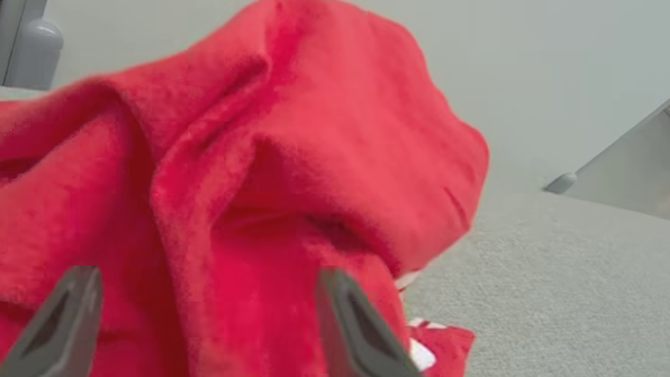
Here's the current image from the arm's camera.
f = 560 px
Where along the depth axis is pixel (462,41), counting from the camera? [centimetres]
76.5
How far from the camera would you say pixel (514,314) is? [centimetres]
32.1
For this image, determine the depth of pixel (14,227). [centimetres]
11.3
Looking at this photo, what's the depth of pixel (445,27)? [centimetres]
74.1
Between pixel (278,351) and pixel (110,52), which is nearer the lens?
pixel (278,351)
